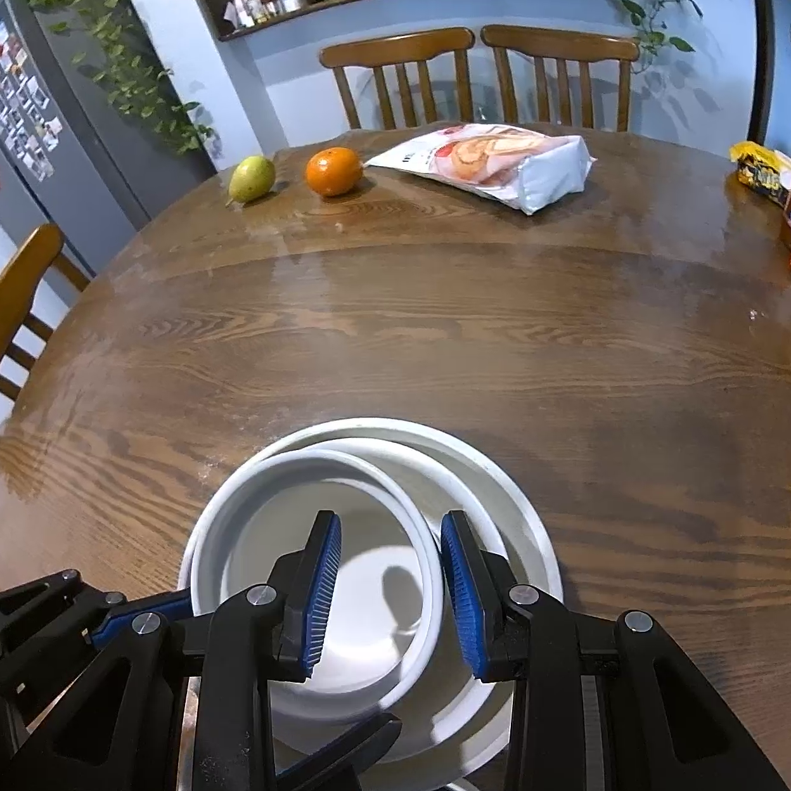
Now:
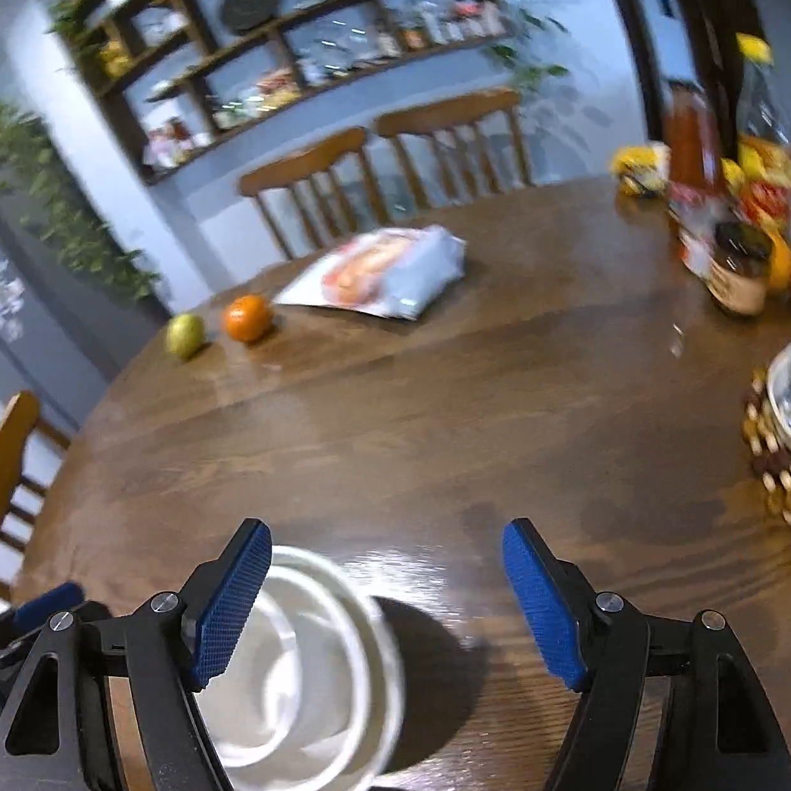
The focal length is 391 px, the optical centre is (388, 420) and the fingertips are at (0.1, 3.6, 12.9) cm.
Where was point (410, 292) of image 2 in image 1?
[537, 186]
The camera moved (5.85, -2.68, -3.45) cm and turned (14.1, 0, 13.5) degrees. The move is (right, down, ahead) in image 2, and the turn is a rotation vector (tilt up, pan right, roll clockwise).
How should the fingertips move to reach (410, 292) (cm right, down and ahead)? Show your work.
Same point in image 1: (537, 186)
Lens distortion: too large to triangulate
Depth by eye ≈ 33.2 cm
Right of the camera ≈ 1.9 cm
Down from the camera ≈ -11.3 cm
From the fingertips = (right, down, depth) − fingertips = (1.9, -11.3, 33.2) − (0.1, 3.6, 12.9) = (1.8, -14.9, 20.3) cm
Would the fingertips close on that exact spot? no
